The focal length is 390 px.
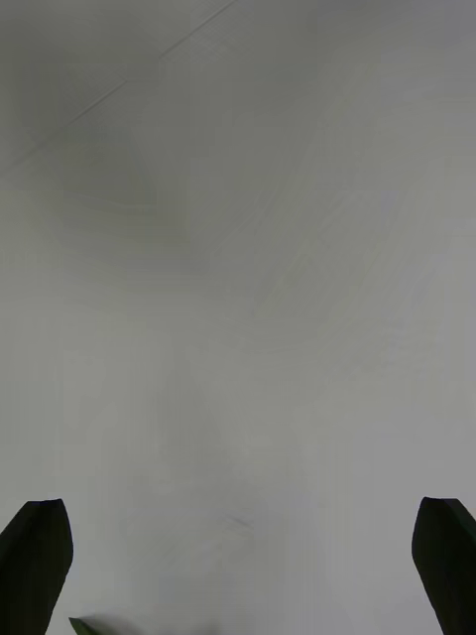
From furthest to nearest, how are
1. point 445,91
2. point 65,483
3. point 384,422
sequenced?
1. point 65,483
2. point 384,422
3. point 445,91

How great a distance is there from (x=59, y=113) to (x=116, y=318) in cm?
12.5

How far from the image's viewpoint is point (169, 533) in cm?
28.3

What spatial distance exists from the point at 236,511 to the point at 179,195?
0.695 feet

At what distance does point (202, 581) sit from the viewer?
28.9cm

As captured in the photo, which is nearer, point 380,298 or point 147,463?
point 380,298

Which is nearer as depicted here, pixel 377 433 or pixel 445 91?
pixel 445 91

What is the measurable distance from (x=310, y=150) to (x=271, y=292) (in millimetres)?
80

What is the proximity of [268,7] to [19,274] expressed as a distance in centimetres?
21.2

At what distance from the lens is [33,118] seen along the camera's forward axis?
228 mm

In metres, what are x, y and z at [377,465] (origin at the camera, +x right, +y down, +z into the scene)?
(0.091, 0.092, 0.243)

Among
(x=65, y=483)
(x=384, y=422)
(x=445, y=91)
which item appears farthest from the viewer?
(x=65, y=483)

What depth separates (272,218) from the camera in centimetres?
21.9

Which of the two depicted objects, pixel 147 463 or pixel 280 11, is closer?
pixel 280 11

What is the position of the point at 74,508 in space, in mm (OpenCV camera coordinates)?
(-120, 144, 292)

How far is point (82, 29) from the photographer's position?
212 mm

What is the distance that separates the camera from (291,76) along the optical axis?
0.659 feet

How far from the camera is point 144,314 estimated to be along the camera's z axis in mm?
246

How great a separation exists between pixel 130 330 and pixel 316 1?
206mm

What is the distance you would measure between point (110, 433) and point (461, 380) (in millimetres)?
226

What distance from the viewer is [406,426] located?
234mm

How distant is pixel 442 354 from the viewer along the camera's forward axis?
22.1 cm

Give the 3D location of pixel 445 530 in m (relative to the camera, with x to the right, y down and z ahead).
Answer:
(0.044, 0.043, 0.079)
